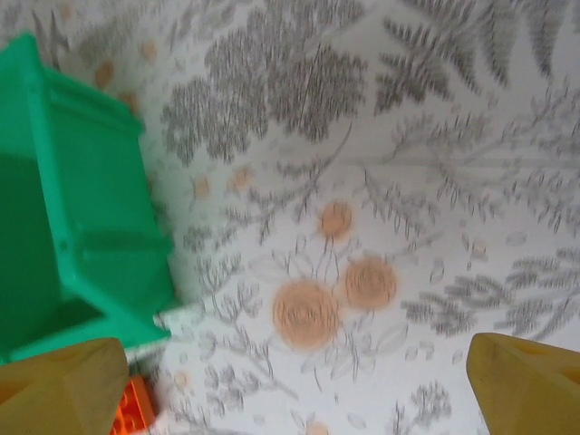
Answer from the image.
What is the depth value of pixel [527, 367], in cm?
7.1 cm
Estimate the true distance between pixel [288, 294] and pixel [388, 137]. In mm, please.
104 mm
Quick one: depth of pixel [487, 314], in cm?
16.8 cm
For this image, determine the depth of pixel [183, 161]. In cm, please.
24.1 cm
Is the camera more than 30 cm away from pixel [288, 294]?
nope
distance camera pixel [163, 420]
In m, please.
0.230 m
